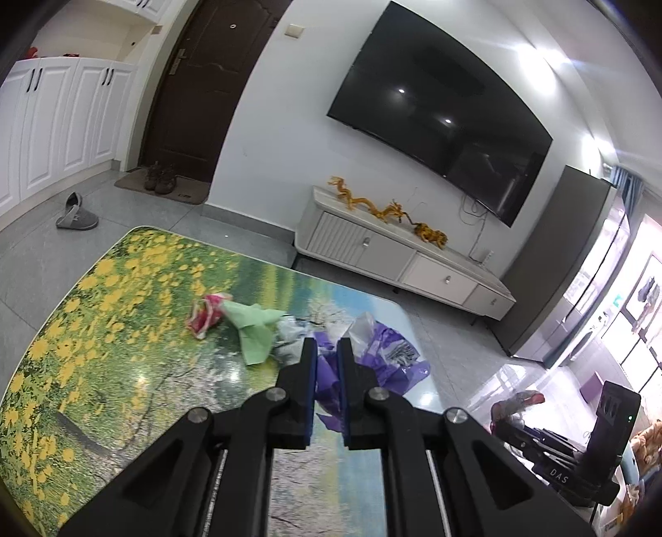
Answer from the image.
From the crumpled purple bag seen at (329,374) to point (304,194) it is one hundred forty-five centimetres.
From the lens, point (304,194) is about one hundred forty-five centimetres away.
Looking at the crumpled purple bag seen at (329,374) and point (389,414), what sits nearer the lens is point (389,414).
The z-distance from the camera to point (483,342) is one hundred sixty-eight centimetres.
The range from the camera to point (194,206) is one hundred forty-nine centimetres.
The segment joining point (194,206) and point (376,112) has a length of one hundred twenty-eight centimetres.
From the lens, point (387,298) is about one hundred fifty-eight centimetres away.
